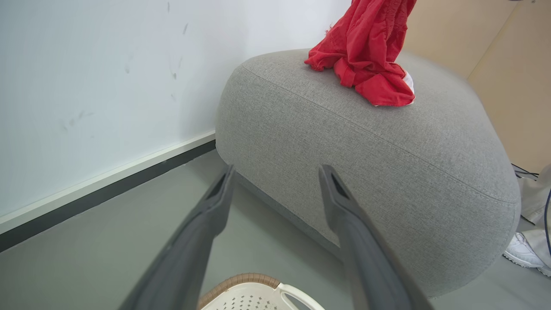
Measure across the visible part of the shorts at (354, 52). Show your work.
Actual span ≈ 14.8 cm
Edge pixels: (309, 51), (399, 53)
Apparent span = √((399 - 309)² + (53 - 51)²) = 90 px
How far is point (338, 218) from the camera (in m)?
0.094
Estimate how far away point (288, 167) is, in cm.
37.8
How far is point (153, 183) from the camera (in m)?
0.517
